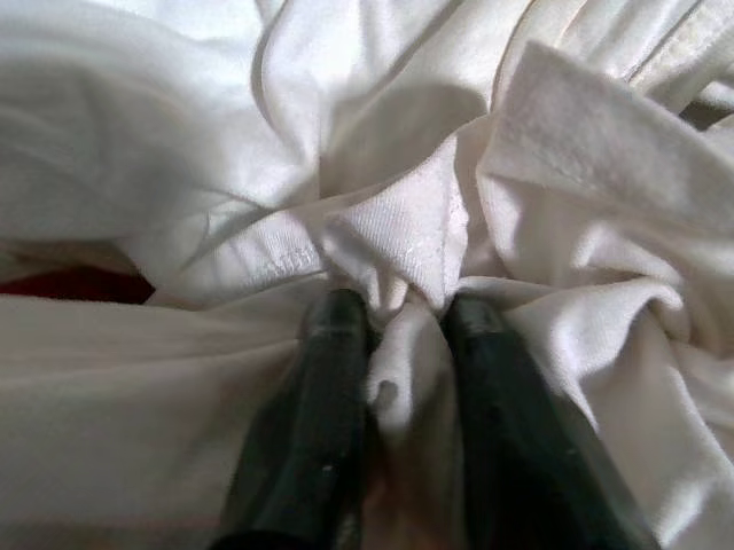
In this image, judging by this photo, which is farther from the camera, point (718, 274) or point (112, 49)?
point (112, 49)

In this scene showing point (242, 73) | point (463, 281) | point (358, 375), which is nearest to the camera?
point (358, 375)

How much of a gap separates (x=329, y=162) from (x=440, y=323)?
5.4 cm

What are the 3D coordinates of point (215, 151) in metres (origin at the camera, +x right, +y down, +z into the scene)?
(-0.035, -0.028, 0.109)

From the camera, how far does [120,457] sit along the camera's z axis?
72 millimetres

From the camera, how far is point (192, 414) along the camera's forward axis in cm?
7.8

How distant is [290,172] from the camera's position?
111 millimetres

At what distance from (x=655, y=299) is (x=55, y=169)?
12.7 cm

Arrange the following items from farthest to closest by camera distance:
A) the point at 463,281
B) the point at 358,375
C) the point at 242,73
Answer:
the point at 242,73
the point at 463,281
the point at 358,375

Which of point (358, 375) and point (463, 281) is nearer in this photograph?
point (358, 375)

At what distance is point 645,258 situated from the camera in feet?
0.260

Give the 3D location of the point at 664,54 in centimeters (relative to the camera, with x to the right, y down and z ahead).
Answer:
(6.7, -4.8, 10.1)

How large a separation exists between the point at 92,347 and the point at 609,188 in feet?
0.315

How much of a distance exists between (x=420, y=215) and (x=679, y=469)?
57 millimetres

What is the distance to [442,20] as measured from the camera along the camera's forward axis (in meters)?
0.114

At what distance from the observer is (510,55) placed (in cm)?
10.4

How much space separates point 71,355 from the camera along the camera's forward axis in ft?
0.272

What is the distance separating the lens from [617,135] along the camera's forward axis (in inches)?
2.67

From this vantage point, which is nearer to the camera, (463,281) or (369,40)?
(463,281)

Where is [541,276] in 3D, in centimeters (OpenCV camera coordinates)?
(3.5, 0.1, 9.0)

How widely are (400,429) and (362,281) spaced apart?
32mm

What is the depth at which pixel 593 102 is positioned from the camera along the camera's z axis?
0.222 ft

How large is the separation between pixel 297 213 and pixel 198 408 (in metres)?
0.045
